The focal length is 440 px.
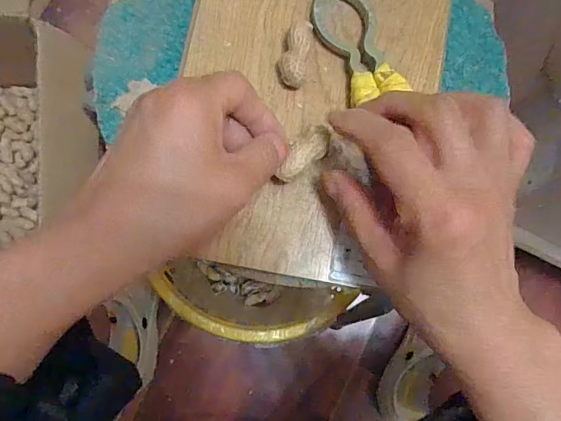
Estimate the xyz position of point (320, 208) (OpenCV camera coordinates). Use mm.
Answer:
(25, -1, 268)

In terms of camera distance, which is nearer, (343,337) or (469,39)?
(469,39)

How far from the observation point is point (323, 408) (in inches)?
27.46

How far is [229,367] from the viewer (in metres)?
0.699

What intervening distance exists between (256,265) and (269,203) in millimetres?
39

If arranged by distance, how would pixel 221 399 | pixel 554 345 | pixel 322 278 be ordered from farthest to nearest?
pixel 221 399, pixel 322 278, pixel 554 345

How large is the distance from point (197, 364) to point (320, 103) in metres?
0.543

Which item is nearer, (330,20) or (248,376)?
(330,20)

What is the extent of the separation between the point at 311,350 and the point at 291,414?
0.348ft

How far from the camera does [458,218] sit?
0.190 m

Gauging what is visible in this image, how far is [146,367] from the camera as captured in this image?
0.621m

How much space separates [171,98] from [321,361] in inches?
23.59

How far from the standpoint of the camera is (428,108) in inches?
8.36

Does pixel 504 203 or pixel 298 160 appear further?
pixel 298 160

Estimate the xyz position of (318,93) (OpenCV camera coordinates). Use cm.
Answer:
(2.4, -7.5, 28.1)

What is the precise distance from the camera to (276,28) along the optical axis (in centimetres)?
28.7

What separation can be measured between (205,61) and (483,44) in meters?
0.193

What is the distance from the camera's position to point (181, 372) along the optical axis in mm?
687

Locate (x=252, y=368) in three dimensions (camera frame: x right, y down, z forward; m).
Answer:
(-0.046, 0.254, 0.700)

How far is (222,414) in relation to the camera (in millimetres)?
688

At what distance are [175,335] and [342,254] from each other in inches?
19.77

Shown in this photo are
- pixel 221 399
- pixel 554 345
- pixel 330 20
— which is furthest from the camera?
pixel 221 399

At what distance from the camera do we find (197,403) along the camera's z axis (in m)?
0.686
